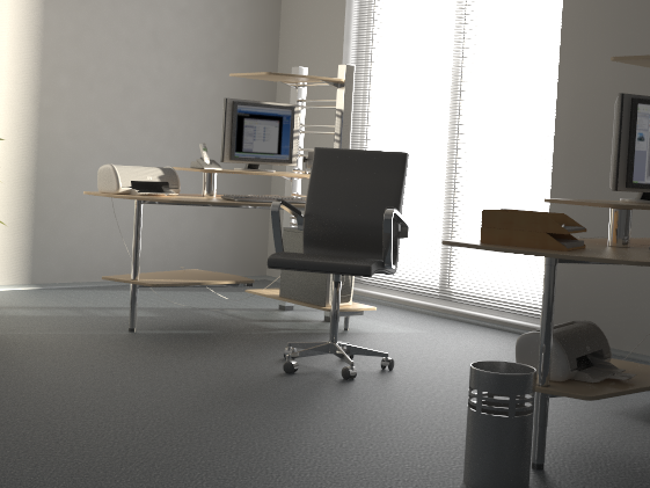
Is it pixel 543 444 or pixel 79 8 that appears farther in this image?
pixel 79 8

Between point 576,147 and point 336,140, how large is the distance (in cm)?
143

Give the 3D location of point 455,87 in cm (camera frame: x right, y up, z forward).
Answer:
(86, 103, 671)

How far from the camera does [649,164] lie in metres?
3.94

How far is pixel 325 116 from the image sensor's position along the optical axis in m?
7.67

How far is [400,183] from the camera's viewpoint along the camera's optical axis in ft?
16.5

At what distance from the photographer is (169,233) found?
7668 millimetres

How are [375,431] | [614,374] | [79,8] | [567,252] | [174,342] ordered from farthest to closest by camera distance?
[79,8] → [174,342] → [375,431] → [614,374] → [567,252]

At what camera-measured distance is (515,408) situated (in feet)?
10.4

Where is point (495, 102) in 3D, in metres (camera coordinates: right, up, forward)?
(1.08, 0.90, 6.44)

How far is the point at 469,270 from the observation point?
662 centimetres

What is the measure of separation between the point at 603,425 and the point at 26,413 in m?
2.21

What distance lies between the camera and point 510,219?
11.4 ft

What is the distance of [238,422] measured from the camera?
3851 millimetres

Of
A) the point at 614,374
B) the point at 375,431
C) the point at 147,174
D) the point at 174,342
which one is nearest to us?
the point at 614,374

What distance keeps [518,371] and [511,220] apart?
0.51 metres

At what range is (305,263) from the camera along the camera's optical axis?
4.61 meters

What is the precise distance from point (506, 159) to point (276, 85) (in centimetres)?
235

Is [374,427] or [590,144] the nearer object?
[374,427]

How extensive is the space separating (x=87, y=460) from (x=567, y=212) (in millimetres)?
3505

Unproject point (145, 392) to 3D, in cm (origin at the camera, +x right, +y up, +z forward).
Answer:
(-73, -60, 425)

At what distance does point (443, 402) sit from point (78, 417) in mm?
1483

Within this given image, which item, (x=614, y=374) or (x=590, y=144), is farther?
(x=590, y=144)
